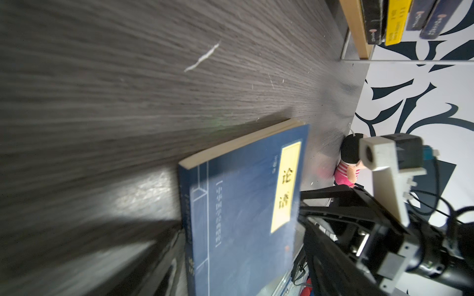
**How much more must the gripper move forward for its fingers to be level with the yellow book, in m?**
The yellow book is 0.104 metres ahead.

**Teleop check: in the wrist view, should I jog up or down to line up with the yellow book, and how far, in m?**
About 0.111 metres up.

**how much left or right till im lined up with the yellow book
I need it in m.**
About 0.130 metres right, I think.

